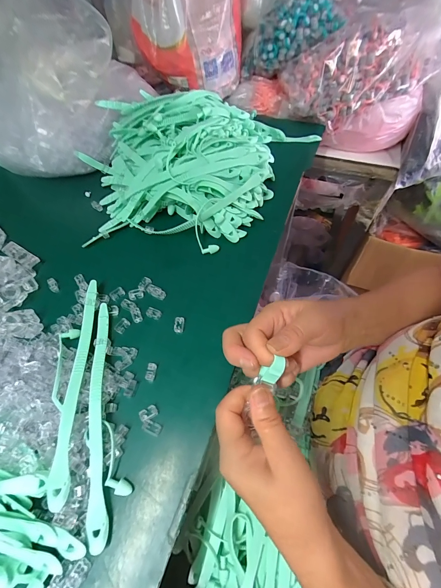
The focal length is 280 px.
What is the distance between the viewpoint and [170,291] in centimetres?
35.6

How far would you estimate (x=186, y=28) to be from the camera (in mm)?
501

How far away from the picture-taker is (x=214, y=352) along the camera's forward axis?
1.057 ft

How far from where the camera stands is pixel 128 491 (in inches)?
9.69

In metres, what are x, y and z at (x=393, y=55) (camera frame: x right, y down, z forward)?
(0.294, -0.404, 0.477)

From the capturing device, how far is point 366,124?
55.1 centimetres

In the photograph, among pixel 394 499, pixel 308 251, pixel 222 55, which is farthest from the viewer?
pixel 308 251

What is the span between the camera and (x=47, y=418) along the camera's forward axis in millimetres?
268

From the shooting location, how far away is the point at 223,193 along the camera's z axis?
0.384 m

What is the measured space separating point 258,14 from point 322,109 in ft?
0.773

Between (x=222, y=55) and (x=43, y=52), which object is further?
(x=222, y=55)

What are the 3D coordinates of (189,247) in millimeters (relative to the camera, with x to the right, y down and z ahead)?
(-42, -64, 392)

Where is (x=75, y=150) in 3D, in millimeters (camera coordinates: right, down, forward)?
(-233, -229, 451)

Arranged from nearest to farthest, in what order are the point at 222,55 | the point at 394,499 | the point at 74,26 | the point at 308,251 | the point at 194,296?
the point at 394,499 < the point at 194,296 < the point at 74,26 < the point at 222,55 < the point at 308,251

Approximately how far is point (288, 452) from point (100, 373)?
0.200 meters

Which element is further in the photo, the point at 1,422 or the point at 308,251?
the point at 308,251

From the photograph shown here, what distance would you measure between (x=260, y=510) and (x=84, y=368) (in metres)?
0.213

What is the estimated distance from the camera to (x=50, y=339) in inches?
12.73

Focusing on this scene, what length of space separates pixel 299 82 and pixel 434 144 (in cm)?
29.3

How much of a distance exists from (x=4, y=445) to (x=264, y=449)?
0.755 feet

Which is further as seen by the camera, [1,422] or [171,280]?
[171,280]

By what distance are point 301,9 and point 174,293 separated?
0.565 meters

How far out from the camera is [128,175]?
41.6cm
